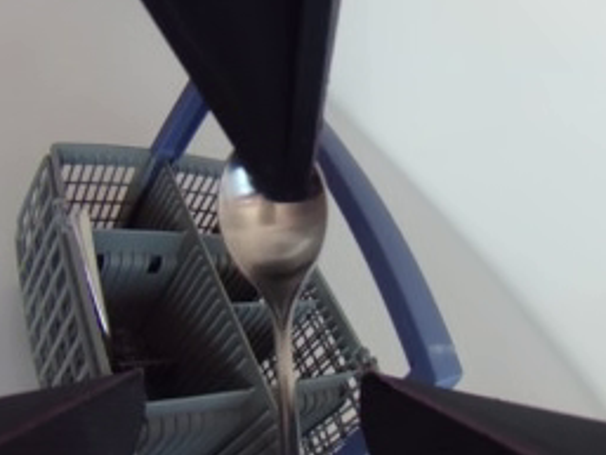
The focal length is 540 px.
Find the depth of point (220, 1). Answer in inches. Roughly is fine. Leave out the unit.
5
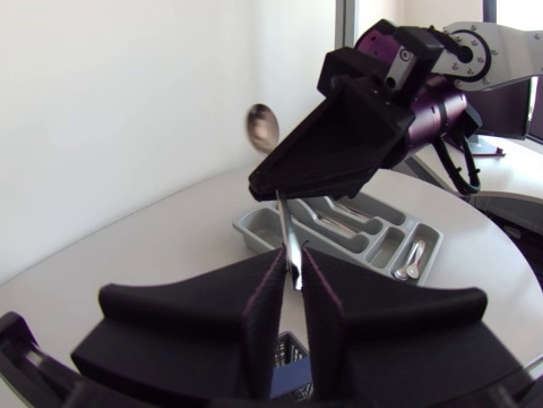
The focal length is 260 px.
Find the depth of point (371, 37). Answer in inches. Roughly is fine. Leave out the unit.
8
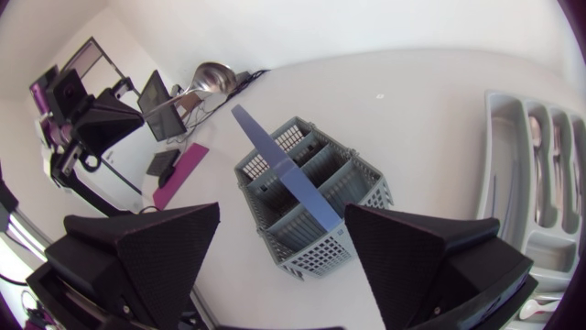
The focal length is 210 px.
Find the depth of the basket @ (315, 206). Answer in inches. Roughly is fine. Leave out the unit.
7
